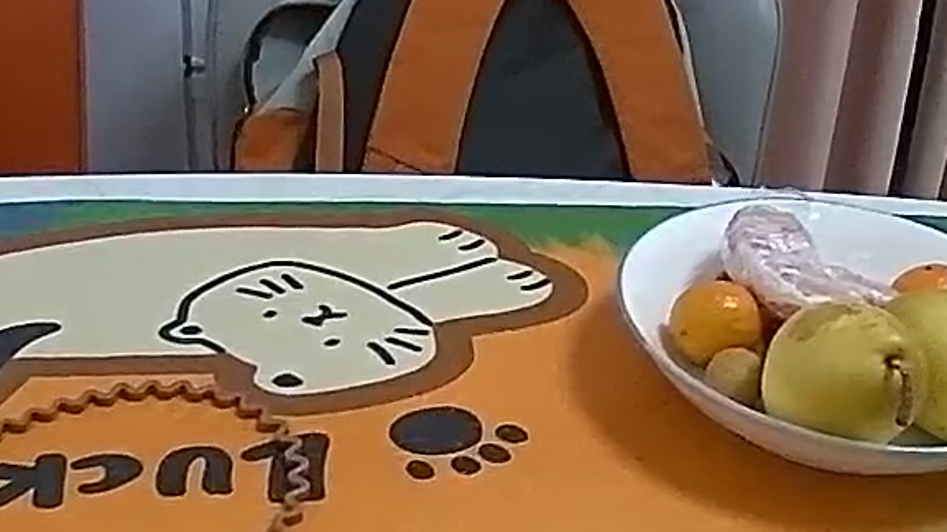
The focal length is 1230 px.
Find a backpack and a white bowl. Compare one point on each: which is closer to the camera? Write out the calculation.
Backpack: pixel (492, 56), depth ~ 92.5 cm
White bowl: pixel (865, 242), depth ~ 60.8 cm
Comparison: 60.8 < 92.5
Answer: white bowl
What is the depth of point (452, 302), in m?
0.59
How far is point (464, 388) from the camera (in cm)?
52.4
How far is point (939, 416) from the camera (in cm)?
48.4
